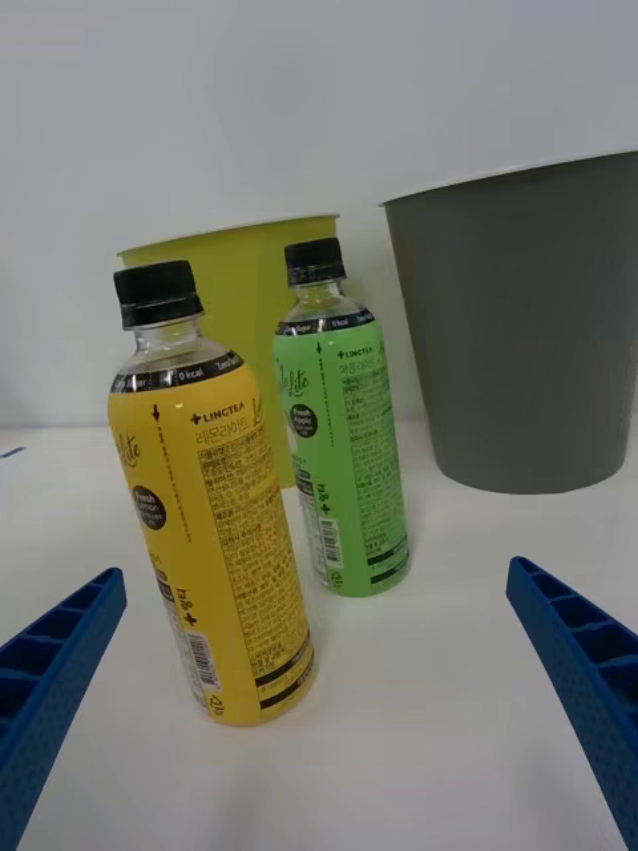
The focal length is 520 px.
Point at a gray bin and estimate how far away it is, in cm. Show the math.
Location: (524, 323)
Opposite edges: (510, 174), (565, 489)
Apparent span = sqrt((565 - 510)^2 + (489 - 174)^2) = 320 px
Real span: about 22.8 cm
Depth = focal length * real span / apparent span = 520 * 22.8 / 320 = 37.0 cm
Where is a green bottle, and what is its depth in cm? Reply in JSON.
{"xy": [331, 367], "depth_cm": 26.8}
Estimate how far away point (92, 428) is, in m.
0.786
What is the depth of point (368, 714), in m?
0.238
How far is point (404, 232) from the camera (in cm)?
37.8
